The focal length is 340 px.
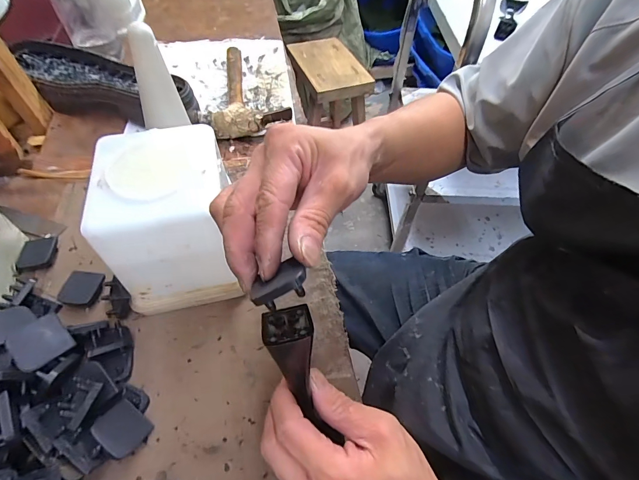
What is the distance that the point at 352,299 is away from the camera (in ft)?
1.762

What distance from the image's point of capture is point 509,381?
0.318 metres

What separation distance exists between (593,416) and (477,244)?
84.7cm

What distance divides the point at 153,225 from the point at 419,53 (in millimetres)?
1495

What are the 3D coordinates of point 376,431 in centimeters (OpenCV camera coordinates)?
(3.5, 11.8, 20.7)

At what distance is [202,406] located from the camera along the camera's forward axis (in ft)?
0.888

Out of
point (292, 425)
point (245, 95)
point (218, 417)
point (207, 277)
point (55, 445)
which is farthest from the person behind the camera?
point (245, 95)

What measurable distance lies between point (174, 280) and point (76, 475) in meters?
0.144

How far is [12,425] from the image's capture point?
0.705 ft

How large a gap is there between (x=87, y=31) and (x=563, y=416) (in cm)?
79.2

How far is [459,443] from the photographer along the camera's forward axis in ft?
1.216

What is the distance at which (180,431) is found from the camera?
259 millimetres

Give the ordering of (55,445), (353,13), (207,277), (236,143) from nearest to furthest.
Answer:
1. (55,445)
2. (207,277)
3. (236,143)
4. (353,13)

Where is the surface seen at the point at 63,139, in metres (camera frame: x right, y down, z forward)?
(-0.340, -0.133, 0.445)

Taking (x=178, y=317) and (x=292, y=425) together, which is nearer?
(x=292, y=425)

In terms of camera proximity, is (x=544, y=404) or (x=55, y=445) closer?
(x=55, y=445)

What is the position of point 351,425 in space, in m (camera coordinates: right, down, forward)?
(0.021, 0.118, 0.213)

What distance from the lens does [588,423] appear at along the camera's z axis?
24.5 centimetres

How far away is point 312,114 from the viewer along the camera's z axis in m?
1.351

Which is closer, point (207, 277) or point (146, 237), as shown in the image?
point (146, 237)

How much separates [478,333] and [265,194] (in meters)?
0.295

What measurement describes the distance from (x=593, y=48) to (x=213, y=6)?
754 millimetres

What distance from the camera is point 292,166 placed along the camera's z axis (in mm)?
188
